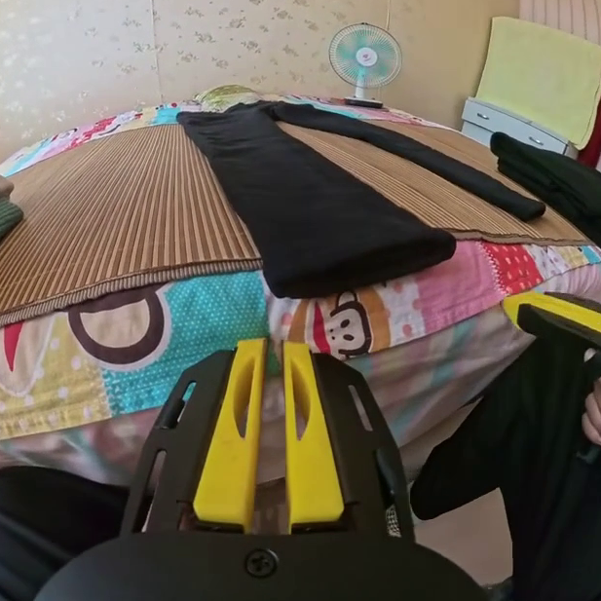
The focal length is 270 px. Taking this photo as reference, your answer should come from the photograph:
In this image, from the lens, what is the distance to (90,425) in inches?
5.50

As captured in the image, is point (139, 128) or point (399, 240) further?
point (139, 128)

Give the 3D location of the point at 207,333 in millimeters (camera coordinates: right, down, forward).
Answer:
(-62, 21, 177)

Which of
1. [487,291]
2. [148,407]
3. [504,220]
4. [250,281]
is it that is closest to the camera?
[148,407]

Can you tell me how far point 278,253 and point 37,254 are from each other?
25.7 cm

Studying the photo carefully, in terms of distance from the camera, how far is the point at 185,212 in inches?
10.83

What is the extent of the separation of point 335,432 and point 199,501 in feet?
0.147

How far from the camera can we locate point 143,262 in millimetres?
199

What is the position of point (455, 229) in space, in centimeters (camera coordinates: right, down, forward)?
(17.0, -8.3, 27.7)

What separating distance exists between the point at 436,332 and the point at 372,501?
0.205 m

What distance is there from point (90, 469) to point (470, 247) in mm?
427

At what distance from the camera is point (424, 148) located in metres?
0.600

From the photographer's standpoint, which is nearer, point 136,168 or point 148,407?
point 148,407

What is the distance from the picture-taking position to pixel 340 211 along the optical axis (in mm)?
247

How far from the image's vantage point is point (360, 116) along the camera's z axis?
3.415ft

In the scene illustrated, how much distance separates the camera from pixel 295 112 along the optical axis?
77.2 centimetres

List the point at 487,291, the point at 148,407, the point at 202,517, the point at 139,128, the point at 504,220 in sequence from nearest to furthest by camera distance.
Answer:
the point at 202,517, the point at 148,407, the point at 487,291, the point at 504,220, the point at 139,128

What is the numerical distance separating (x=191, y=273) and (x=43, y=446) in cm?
18.4

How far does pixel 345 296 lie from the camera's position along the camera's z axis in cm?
20.7

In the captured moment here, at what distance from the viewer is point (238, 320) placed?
0.612ft

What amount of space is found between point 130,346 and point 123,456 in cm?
9.4

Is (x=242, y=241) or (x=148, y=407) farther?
(x=242, y=241)

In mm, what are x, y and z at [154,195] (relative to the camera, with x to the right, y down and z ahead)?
(-181, -142, 312)
